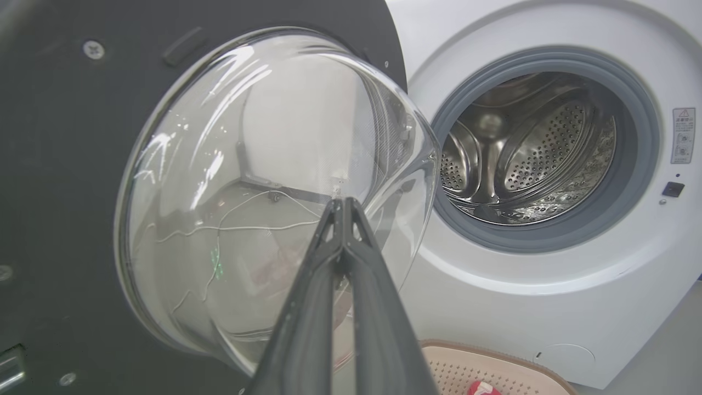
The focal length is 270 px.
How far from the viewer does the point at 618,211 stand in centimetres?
41.7

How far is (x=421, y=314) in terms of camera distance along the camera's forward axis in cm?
59.1

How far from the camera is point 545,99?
0.690 m

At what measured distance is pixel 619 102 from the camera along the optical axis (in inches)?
14.68

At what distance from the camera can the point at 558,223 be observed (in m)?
0.483

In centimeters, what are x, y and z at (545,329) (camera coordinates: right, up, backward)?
(39.0, -27.7, -51.9)

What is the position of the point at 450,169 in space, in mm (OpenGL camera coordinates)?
(317, 63, -839)

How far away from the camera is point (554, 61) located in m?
0.368

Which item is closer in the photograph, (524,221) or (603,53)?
(603,53)

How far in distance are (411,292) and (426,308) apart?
5.1cm

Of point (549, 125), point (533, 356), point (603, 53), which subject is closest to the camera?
point (603, 53)

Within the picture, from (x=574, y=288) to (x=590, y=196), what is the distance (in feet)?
0.547

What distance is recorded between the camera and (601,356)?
50.8 cm

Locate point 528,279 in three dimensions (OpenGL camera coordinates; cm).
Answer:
(34.1, -17.1, -50.4)

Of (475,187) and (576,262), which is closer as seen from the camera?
(576,262)

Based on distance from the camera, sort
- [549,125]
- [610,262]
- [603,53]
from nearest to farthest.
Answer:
[603,53], [610,262], [549,125]

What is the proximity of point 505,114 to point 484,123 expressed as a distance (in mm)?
56

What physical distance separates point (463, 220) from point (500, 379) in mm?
306

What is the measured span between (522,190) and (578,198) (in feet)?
1.101

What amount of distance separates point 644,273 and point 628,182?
163mm

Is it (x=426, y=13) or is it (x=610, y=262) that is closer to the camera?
(x=426, y=13)

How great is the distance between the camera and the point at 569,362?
53.5cm

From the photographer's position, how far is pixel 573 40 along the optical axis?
352mm
